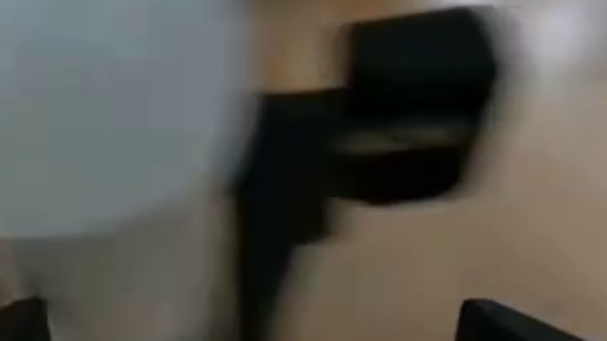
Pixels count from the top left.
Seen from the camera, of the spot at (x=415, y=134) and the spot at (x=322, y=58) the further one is the spot at (x=322, y=58).
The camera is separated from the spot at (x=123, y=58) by 4 inches.
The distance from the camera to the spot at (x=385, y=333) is 9 inches.
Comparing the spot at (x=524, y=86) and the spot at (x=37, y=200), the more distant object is the spot at (x=524, y=86).
